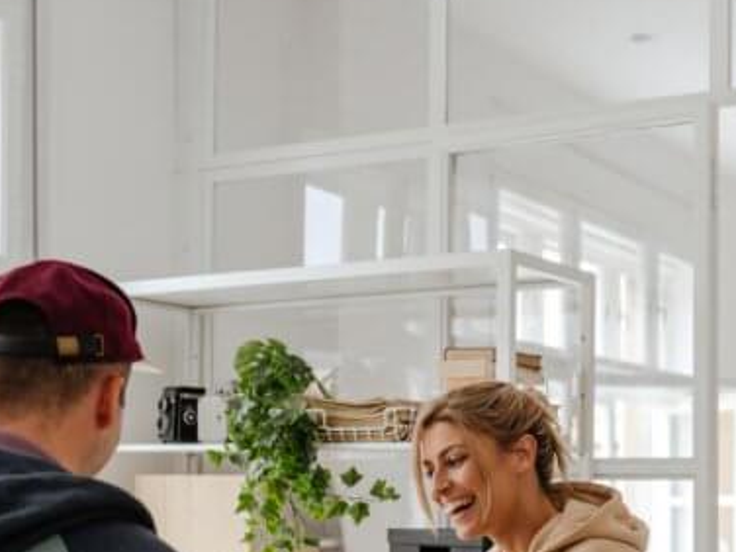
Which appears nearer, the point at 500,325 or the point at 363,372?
the point at 500,325

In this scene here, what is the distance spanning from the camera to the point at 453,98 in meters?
3.65

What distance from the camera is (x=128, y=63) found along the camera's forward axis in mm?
3993

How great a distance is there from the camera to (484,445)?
1991 millimetres

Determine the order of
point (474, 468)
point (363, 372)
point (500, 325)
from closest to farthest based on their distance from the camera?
point (474, 468)
point (500, 325)
point (363, 372)

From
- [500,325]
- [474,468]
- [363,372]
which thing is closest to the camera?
[474,468]

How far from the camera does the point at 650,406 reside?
3244mm

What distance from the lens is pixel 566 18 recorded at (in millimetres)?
3544

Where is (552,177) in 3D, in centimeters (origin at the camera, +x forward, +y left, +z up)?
(347, -43, 23)

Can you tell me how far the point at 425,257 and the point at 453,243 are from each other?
44cm

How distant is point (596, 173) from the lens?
3.41 meters

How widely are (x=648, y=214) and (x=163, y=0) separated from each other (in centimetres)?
152

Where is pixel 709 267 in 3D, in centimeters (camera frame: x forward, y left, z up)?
(322, -75, 2)

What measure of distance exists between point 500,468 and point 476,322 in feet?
4.68

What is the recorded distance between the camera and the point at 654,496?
10.9 feet

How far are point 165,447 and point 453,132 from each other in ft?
3.31

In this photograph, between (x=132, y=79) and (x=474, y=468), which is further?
(x=132, y=79)

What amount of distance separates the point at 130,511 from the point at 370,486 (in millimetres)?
2263

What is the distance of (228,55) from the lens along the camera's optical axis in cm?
411

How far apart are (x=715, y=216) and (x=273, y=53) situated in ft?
4.56

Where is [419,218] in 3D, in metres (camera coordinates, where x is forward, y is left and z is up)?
(3.67, -0.13, 0.14)

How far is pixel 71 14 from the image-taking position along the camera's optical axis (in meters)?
3.85
